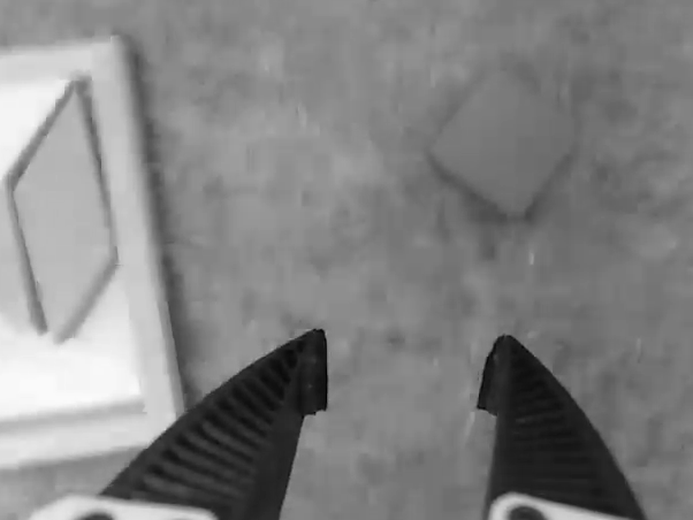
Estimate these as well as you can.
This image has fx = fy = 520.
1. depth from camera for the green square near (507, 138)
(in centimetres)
16.0 cm.
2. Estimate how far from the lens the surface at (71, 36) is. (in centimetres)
16.4 cm.
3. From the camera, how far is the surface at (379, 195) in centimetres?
17.0 cm.
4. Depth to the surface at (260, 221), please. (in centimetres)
17.0 cm.
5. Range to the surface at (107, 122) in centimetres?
15.7 cm.
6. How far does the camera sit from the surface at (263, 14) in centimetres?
16.5 cm.
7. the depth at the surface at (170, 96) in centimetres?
16.6 cm.
